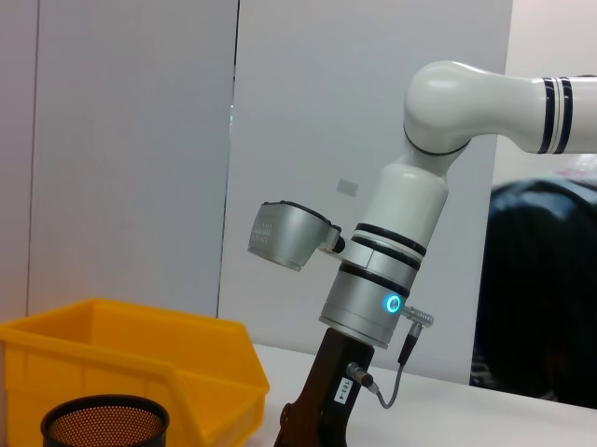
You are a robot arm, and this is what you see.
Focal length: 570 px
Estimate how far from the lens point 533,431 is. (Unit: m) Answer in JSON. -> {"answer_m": 0.667}
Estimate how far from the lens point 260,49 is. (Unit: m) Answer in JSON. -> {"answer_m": 0.886}
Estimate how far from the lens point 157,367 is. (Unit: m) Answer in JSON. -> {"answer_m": 0.456}
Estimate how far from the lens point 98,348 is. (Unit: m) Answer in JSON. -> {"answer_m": 0.475}
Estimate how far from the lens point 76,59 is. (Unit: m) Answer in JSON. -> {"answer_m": 0.574}
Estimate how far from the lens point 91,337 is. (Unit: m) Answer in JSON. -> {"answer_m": 0.625}
